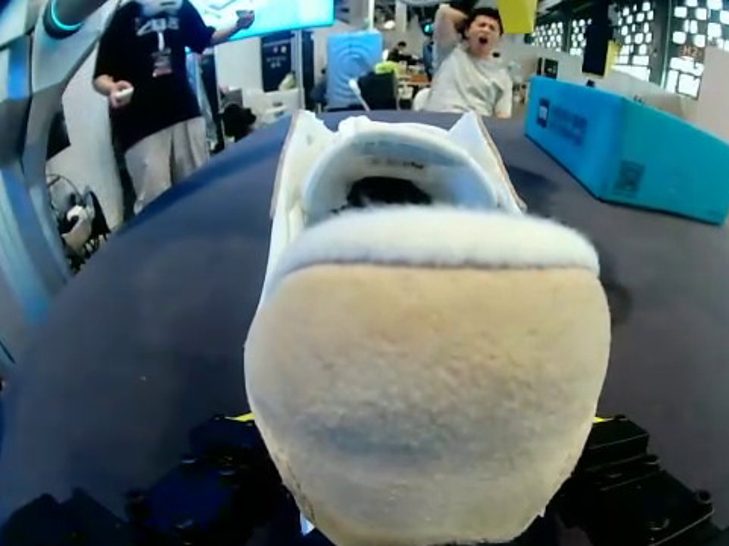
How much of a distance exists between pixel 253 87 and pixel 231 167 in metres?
4.774

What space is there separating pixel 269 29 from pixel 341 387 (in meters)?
1.988

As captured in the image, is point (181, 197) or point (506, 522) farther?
point (181, 197)

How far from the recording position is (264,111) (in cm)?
390.1

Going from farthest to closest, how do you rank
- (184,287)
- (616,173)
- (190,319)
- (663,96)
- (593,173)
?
(663,96) > (593,173) > (616,173) > (184,287) > (190,319)

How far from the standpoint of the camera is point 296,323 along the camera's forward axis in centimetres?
5.2

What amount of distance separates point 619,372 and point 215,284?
282 millimetres

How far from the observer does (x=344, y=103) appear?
2830 mm

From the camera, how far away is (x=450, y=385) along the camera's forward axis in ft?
0.145

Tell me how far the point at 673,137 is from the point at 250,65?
5173mm

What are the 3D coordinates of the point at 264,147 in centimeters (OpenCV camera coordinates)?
(-19.9, -23.7, 56.1)

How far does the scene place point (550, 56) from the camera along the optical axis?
4.293 m

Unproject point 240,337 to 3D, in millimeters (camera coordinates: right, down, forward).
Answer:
(-78, 38, 185)

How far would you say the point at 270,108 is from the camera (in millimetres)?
4029

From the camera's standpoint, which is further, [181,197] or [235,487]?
[181,197]

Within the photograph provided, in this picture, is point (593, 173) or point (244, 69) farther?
point (244, 69)

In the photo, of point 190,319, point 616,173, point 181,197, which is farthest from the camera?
point 181,197

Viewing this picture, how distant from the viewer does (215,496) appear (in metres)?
0.053

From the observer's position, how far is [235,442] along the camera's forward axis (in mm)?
70

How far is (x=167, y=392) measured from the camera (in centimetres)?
15.4

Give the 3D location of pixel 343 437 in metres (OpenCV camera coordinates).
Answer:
(-0.004, 0.028, 0.049)

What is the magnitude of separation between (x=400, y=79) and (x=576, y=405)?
301.7 centimetres

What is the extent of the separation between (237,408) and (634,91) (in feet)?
22.595
